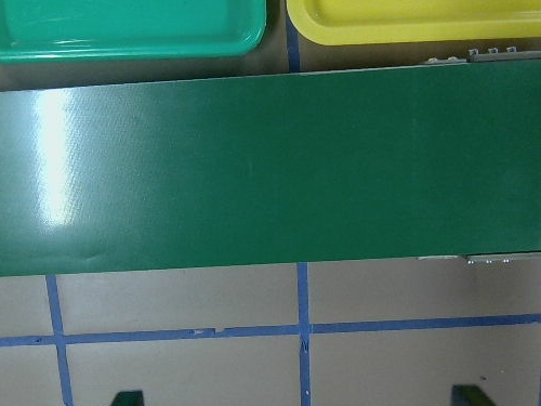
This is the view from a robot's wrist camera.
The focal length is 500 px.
> Let me check the distance from pixel x=90, y=106 to pixel x=299, y=129.
(A) 164 millimetres
(B) 270 millimetres
A
> Guess how far pixel x=131, y=222 is from the lens.
(A) 886 millimetres
(B) 85 millimetres
(C) 185 millimetres
(D) 405 millimetres
D
> What distance is pixel x=299, y=129 from the camera at?
(A) 680 millimetres
(B) 392 millimetres
B
> How far apart are pixel x=131, y=222 and pixel x=157, y=123 in real space, point to point?
(A) 121 millimetres
(B) 83 millimetres
B
